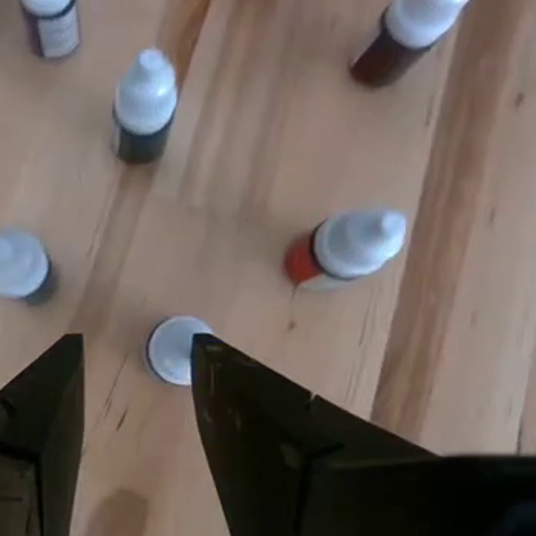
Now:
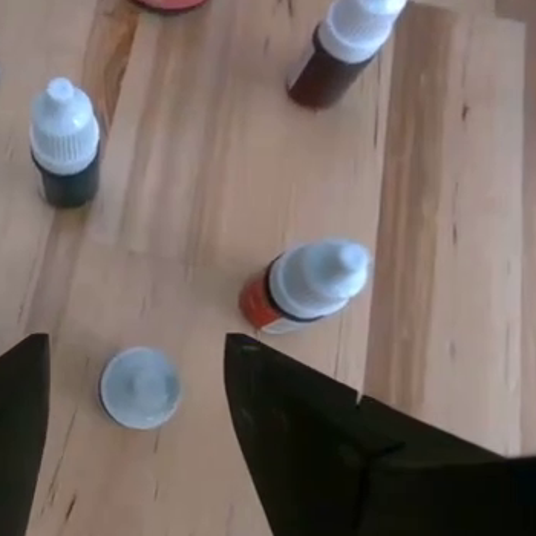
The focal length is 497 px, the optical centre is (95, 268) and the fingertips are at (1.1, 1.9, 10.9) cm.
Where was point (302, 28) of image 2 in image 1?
[370, 11]
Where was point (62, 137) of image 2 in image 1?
[145, 101]
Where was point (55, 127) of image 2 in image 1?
[141, 93]
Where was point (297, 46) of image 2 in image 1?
[363, 28]
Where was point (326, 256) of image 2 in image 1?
[369, 223]
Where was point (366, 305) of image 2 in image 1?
[399, 270]
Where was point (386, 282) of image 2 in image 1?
[420, 251]
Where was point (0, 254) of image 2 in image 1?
[74, 200]
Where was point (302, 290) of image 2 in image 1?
[343, 251]
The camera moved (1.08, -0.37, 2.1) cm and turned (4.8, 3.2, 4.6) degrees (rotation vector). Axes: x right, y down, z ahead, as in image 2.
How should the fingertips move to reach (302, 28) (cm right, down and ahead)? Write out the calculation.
Same point in image 1: (370, 11)
Lens distortion: small, but the point shifts too little to triangulate reliably
Depth: about 17.2 cm
Right of the camera = (x - centre x) * depth / focal length = (302 - 95) * 17.2 / 497 = 7.2 cm
Down from the camera = (y - centre y) * depth / focal length = (28 - 268) * 17.2 / 497 = -8.3 cm
From the fingertips = (right, down, depth) - fingertips = (7.2, -8.3, 17.2) - (1.1, 1.9, 10.9) = (6.1, -10.2, 6.3) cm
Between the fingers? no
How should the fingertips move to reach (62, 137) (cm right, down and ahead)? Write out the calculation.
Same point in image 1: (145, 101)
Lens distortion: small
Corrected for the turn = (145, 101) rotated by (-4.8, -3.2, -4.6) degrees = (105, 144)
Disparity in x = 105 - 62 = 43 px
Pixels from centre = 105 - 95 = 10 px
Depth = (focal length * move right - pixels from centre * move ahead) / disparity = (497 * 1.08 - 10 * 2.1) / 43 = (536.76 - 21) / 43 = 515.76 / 43 = 12.0 cm
Right of the camera = (x - centre x) * depth / focal length = (62 - 95) * 12.0 / 497 = -0.8 cm
Down from the camera = (y - centre y) * depth / focal length = (137 - 268) * 12.0 / 497 = -3.2 cm
From the fingertips = (right, down, depth) - fingertips = (-0.8, -3.2, 12.0) - (1.1, 1.9, 10.9) = (-1.9, -5.1, 1.1) cm
Between the fingers? no
